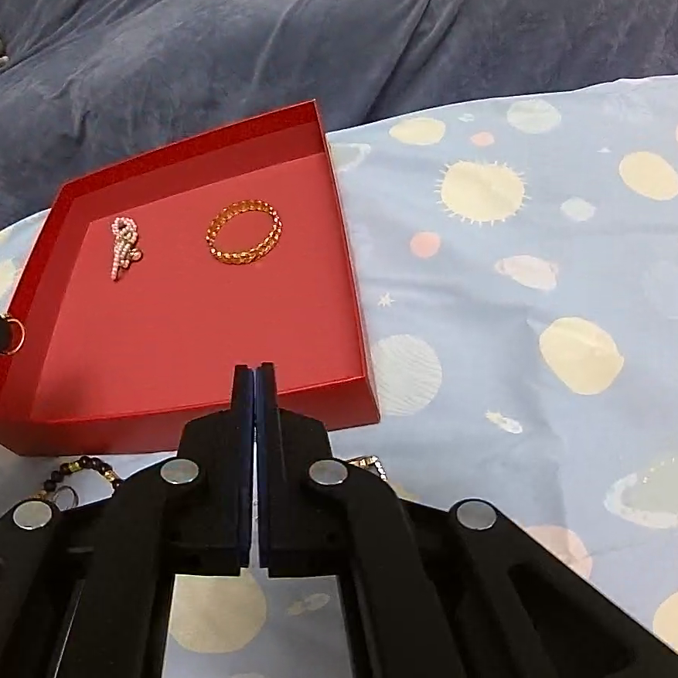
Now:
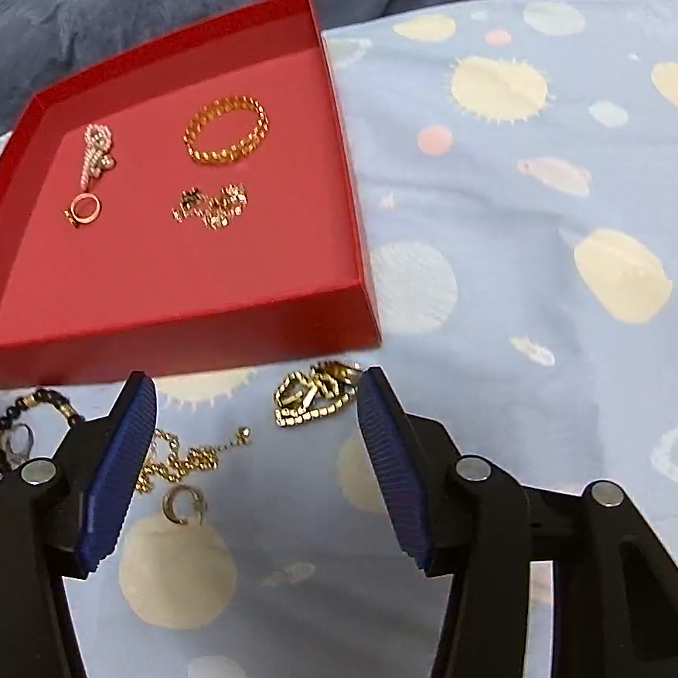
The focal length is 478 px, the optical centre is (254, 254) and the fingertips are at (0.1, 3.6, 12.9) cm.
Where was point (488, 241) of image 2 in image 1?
[468, 332]
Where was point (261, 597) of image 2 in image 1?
[287, 624]
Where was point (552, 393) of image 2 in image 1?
[519, 454]
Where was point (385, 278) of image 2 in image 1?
[383, 367]
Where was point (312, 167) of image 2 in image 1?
[321, 269]
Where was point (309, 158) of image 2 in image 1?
[318, 261]
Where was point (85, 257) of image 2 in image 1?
[118, 342]
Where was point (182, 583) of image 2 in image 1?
[219, 614]
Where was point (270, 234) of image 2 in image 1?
[286, 329]
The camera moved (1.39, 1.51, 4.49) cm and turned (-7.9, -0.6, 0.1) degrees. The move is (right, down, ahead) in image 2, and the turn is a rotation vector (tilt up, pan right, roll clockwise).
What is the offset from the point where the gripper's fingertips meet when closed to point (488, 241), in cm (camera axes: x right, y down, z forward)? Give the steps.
Match in image 1: (468, 332)
Lens distortion: too large to triangulate
Depth by eye ≈ 19.7 cm
Right of the camera ≈ 10.5 cm
Down from the camera ≈ -0.6 cm
From the fingertips = (right, down, depth) − fingertips = (10.5, -0.6, 19.7) − (0.1, 3.6, 12.9) = (10.4, -4.2, 6.8) cm
Between the fingers? no
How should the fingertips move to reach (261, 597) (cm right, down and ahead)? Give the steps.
Match in image 1: (287, 624)
Lens distortion: too large to triangulate
Depth by eye ≈ 14.3 cm
Right of the camera ≈ 0.3 cm
Down from the camera ≈ 12.7 cm
From the fingertips = (right, down, depth) − fingertips = (0.3, 12.7, 14.3) − (0.1, 3.6, 12.9) = (0.2, 9.1, 1.4) cm
Between the fingers? no
